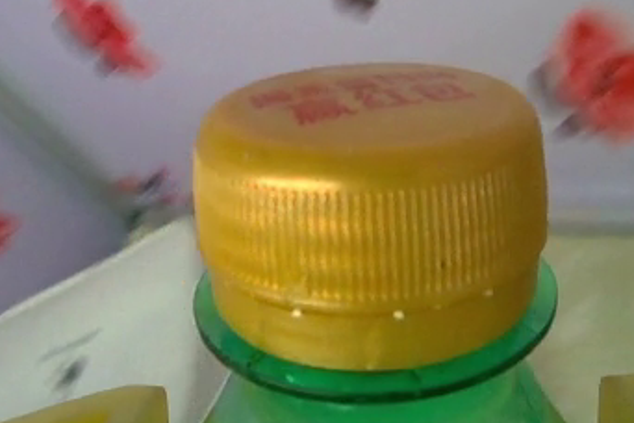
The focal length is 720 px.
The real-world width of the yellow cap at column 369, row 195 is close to 0.03 m.
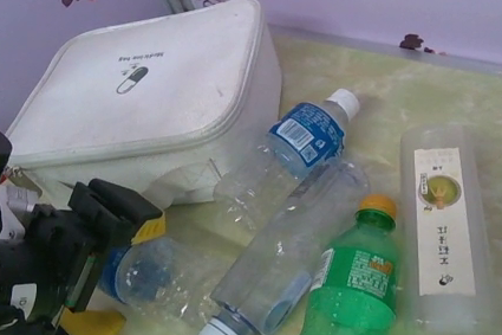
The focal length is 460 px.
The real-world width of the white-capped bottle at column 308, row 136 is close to 0.05 m.
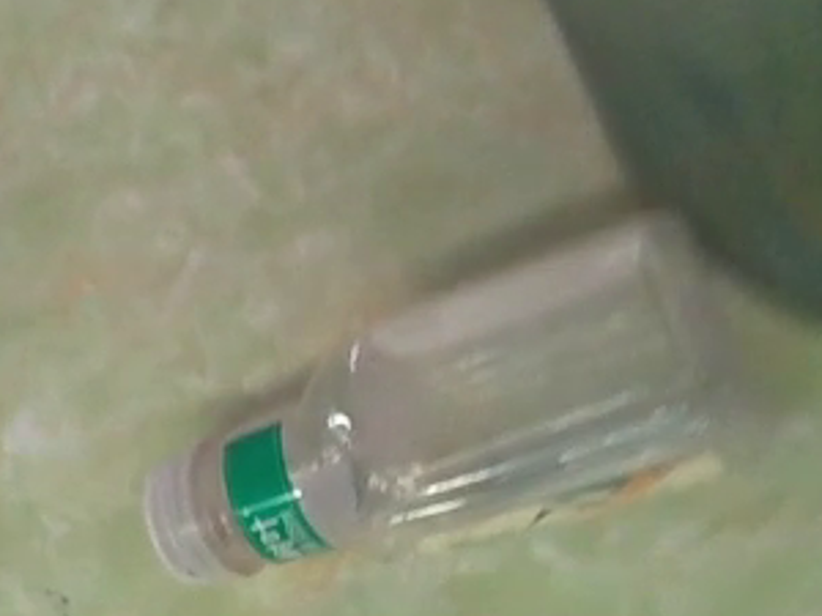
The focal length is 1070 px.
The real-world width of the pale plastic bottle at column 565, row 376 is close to 0.06 m.
